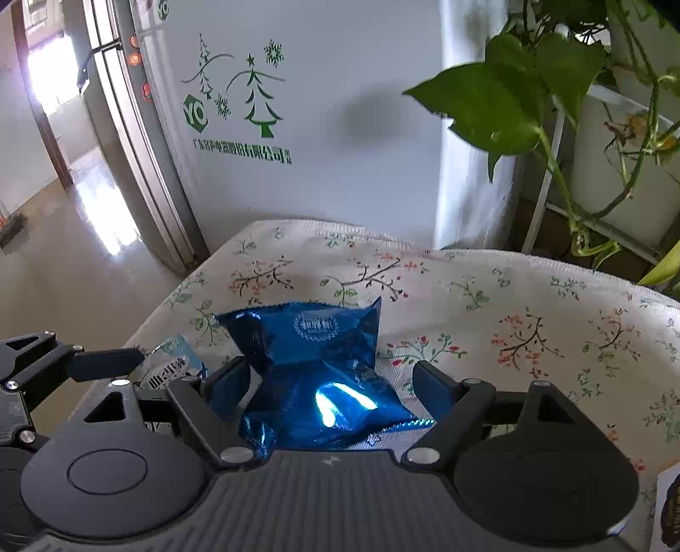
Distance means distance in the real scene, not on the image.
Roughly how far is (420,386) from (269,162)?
0.272m

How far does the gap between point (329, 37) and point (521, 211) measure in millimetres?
373

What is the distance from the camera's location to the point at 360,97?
19.1 cm

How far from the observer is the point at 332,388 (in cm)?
12.0

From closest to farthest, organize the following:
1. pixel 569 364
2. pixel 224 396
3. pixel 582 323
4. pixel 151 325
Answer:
1. pixel 224 396
2. pixel 569 364
3. pixel 582 323
4. pixel 151 325

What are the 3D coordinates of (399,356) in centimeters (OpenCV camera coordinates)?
(4.0, 3.8, 17.8)

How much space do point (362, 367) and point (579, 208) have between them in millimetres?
444

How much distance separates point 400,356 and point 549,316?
0.115 metres

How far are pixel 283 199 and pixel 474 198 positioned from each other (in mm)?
197

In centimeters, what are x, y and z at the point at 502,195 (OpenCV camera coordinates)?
(22.7, -12.5, 36.0)

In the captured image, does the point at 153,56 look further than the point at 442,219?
Yes

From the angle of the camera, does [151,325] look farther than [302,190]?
No

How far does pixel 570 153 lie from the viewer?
0.319m

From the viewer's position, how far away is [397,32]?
140 millimetres

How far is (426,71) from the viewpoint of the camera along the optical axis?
0.487ft

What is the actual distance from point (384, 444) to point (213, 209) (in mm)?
478

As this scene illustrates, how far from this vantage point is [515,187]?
0.394 m

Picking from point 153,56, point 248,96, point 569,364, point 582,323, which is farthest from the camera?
point 153,56

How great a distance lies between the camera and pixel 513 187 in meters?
0.396

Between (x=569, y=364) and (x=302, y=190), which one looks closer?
(x=569, y=364)

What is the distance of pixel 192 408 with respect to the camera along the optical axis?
74mm

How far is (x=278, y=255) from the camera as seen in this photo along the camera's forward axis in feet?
0.862

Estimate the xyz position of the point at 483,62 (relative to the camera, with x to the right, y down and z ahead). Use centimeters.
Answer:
(6.8, -10.3, 10.3)
